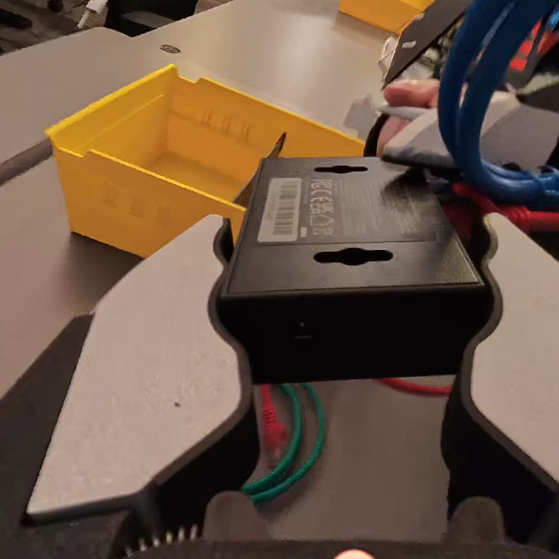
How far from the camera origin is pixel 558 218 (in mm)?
153

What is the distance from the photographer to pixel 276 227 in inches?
4.55

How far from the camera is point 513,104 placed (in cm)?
14.8

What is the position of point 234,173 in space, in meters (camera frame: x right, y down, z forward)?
(-0.049, -0.134, 0.595)

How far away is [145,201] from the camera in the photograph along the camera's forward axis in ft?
1.349

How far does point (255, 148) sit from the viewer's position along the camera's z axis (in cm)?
57.1

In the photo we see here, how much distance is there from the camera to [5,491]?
7.0 centimetres

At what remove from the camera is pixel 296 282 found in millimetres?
96

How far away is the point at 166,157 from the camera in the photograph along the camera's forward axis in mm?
591

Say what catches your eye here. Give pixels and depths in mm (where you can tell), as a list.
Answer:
- black switch (345, 331): 99 mm
- loose green cord (321, 427)
- yellow bin (160, 166)
